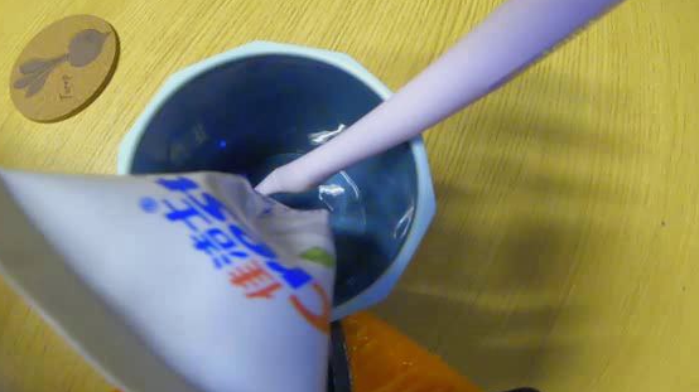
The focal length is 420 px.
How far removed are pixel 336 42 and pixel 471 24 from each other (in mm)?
82

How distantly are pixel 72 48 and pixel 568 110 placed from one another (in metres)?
0.300

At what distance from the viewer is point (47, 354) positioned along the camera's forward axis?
0.521ft

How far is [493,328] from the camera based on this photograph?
0.175m

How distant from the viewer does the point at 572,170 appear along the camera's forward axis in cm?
19.3

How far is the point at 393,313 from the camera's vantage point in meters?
0.175

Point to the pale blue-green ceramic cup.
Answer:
(410,243)

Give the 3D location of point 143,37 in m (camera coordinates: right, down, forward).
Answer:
(-0.120, -0.104, 0.198)

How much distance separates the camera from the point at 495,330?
0.175 metres

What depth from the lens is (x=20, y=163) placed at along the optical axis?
0.178 meters

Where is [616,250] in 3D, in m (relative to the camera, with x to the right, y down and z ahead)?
(0.146, 0.040, 0.185)

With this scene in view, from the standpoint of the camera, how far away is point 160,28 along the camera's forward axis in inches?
7.84

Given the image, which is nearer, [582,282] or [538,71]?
[582,282]

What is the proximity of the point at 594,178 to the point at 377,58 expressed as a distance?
141mm

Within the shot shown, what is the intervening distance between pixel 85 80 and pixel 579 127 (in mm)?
285

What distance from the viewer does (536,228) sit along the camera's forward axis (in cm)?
18.6
